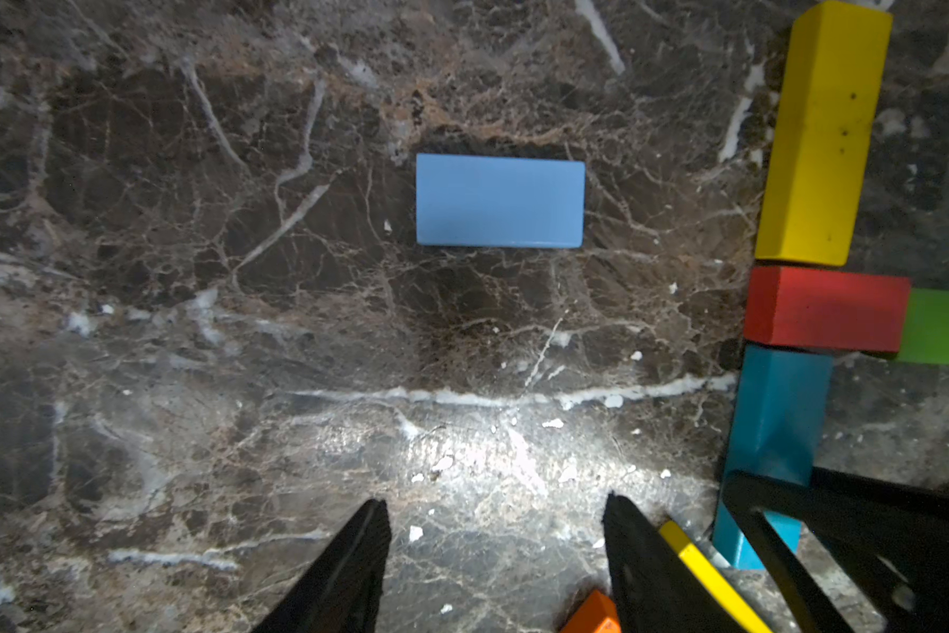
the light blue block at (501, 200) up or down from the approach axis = up
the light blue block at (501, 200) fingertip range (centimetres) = 9.3
